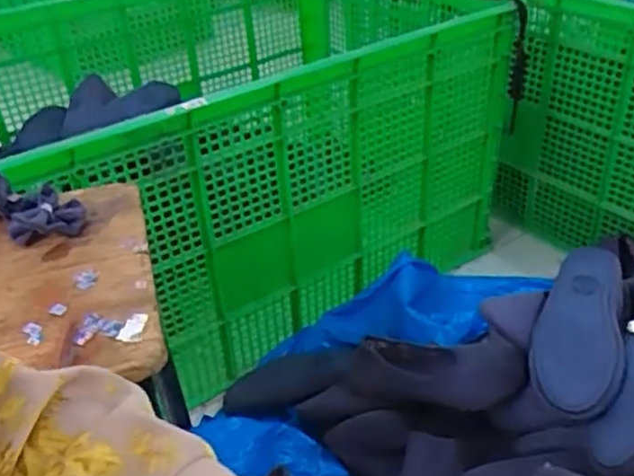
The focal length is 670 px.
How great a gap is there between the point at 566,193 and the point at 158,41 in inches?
37.67

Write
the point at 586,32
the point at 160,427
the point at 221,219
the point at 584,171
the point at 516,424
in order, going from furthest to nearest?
the point at 584,171, the point at 586,32, the point at 221,219, the point at 516,424, the point at 160,427

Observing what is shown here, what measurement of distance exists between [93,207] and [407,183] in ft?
2.203

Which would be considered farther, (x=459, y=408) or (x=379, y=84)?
(x=379, y=84)

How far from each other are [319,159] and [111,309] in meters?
0.567

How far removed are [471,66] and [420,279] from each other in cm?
39.4

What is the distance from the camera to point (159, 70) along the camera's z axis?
1497 mm

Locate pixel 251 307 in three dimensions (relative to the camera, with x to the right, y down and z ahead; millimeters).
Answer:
(-112, 119, 1138)

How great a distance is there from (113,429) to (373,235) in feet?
3.310

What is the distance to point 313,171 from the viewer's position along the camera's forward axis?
1082 millimetres

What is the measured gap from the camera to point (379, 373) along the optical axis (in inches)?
39.54

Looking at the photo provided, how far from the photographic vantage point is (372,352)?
100.4 cm

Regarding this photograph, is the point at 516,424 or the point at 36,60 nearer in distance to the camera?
the point at 516,424

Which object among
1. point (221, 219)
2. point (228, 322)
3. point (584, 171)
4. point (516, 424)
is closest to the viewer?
point (516, 424)

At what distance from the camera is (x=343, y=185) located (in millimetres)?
1129

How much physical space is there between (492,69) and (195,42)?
2.512 feet

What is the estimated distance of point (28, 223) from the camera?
2.100 ft

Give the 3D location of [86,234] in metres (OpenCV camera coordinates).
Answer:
(-0.232, -0.003, 0.670)

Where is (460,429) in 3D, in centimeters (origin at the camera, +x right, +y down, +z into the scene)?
(19.4, 25.9, 90.5)

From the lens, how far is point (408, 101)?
112.9cm

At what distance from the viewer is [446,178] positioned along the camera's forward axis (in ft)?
4.289

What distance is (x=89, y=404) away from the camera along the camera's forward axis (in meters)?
0.326

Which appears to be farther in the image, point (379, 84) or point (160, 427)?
point (379, 84)
